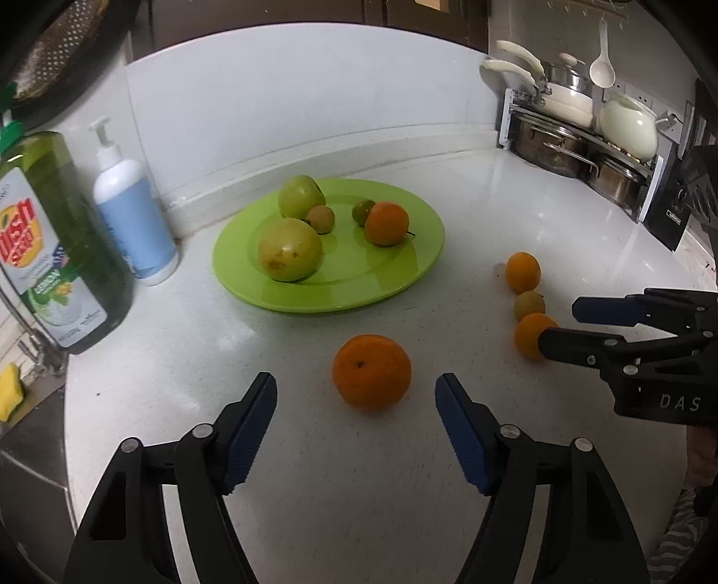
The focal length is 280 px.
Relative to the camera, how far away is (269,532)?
3.99 inches

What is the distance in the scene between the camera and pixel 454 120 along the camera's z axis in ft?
1.473

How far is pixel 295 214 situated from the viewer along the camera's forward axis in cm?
26.1

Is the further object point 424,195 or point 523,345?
point 424,195

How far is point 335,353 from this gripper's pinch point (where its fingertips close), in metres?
0.049

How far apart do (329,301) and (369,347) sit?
0.060 meters

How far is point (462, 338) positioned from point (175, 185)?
1.154 feet

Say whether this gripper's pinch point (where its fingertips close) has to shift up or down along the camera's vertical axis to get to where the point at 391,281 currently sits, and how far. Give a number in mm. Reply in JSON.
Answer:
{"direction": "up", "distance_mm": 52}

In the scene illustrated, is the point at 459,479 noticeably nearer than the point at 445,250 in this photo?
Yes

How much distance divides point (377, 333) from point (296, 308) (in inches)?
2.25

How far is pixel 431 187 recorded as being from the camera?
0.351 metres

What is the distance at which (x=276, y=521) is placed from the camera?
0.106 metres

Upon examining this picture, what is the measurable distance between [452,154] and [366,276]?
0.428 m

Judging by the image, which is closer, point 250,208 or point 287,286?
point 287,286

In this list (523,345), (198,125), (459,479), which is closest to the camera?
(459,479)

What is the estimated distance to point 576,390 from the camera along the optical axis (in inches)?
5.54

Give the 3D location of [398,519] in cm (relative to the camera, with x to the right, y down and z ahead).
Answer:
(2.2, 10.7, 10.6)

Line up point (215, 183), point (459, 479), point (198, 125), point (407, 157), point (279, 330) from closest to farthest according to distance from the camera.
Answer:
point (459, 479) < point (279, 330) < point (198, 125) < point (215, 183) < point (407, 157)

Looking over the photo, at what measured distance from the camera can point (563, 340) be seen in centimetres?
11.4

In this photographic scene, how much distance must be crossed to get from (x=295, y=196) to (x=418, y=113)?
32.7cm

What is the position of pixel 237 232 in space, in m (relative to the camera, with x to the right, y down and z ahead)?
(-0.121, -0.075, 0.259)

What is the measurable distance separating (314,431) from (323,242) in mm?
172

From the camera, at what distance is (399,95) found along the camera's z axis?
0.354 meters

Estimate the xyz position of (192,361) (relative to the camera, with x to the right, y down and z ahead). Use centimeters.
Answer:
(-12.1, 4.2, 17.6)

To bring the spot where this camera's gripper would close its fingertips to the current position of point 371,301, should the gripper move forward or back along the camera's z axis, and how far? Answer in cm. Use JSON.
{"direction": "forward", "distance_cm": 5.4}

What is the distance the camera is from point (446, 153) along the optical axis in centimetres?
47.4

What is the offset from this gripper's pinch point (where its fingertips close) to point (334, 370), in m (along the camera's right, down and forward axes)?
(-0.011, -0.001, 0.010)
